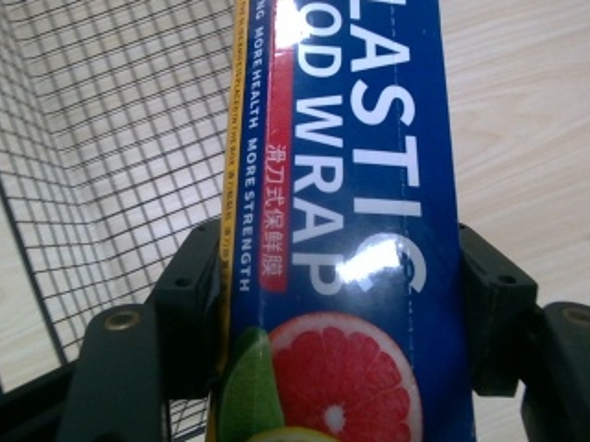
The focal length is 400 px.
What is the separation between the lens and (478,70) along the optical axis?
0.280 metres

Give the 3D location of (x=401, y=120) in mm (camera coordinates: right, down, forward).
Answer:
(24, -23, 91)

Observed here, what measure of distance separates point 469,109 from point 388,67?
212 millimetres

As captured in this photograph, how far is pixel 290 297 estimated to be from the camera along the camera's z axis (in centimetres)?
7.7

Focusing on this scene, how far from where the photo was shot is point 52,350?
0.846 feet

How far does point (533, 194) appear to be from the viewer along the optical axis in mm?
277

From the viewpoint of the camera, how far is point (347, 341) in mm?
75

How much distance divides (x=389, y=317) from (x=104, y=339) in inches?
2.01

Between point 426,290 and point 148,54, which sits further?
point 148,54

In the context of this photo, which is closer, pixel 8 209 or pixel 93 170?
pixel 8 209

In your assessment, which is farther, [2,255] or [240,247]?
[2,255]

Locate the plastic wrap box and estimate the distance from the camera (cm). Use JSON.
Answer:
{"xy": [351, 229], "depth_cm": 8.2}

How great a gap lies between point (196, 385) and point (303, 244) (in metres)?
0.034

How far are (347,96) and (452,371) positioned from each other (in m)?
0.062

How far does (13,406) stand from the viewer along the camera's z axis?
0.061 meters

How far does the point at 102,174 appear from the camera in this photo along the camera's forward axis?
26.2cm

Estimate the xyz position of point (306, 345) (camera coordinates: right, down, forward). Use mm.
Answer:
(2, 23, 75)

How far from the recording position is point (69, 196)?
0.850 ft
